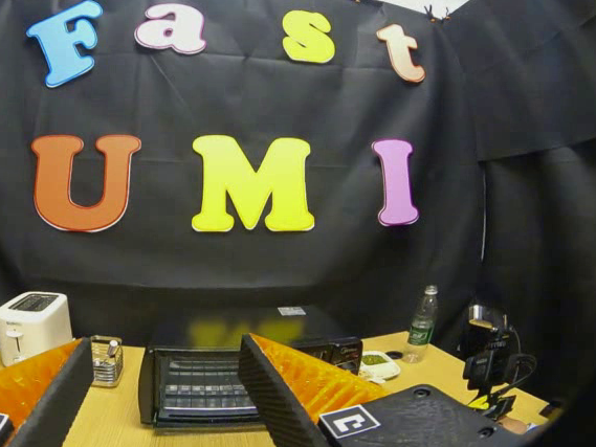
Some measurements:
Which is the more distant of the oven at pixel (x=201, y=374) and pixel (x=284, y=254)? Pixel (x=284, y=254).
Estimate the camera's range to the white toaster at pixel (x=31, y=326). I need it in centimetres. 42.8 centimetres.
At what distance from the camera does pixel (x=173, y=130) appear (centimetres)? 80.9 centimetres.
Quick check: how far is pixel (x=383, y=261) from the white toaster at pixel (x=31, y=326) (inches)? 34.9 inches.
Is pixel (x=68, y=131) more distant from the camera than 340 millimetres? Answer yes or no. Yes.
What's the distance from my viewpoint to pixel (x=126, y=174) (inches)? 29.1 inches.
